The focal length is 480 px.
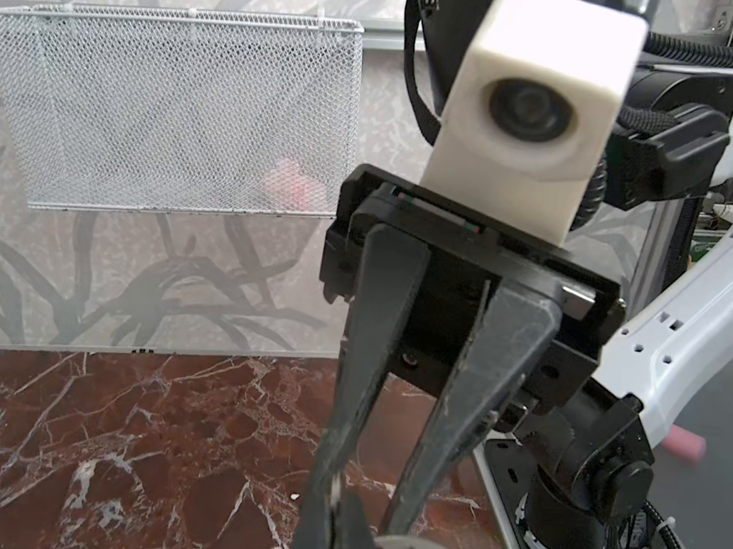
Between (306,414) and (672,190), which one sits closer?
(672,190)

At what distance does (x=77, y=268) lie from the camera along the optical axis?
0.624 m

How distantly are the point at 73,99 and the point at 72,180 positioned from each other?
0.286ft

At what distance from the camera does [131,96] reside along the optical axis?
1.691 ft

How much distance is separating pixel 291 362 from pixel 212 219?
203mm

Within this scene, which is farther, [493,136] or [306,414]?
[306,414]

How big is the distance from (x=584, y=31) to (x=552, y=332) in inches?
3.06

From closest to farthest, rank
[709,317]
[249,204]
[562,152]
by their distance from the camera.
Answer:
[562,152]
[709,317]
[249,204]

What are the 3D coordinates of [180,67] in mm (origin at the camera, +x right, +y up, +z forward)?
(-207, 214, 504)

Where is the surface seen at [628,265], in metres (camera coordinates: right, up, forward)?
(0.364, 0.015, 0.698)

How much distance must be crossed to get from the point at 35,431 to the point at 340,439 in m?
0.492

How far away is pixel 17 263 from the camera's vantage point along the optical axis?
61.2 cm

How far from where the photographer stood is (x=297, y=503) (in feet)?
1.435

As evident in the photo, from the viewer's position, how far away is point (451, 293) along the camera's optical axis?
0.532 ft

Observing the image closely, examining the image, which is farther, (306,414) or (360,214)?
(306,414)

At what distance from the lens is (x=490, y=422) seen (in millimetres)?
141

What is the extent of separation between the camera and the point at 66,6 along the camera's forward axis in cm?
45.5

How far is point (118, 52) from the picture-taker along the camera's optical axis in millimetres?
487

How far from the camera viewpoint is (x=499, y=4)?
0.318 feet

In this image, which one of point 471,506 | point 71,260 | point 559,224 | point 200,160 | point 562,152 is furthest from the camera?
point 71,260

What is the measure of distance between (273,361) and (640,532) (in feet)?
1.327

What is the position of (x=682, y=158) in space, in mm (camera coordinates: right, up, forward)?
(145, 51, 229)
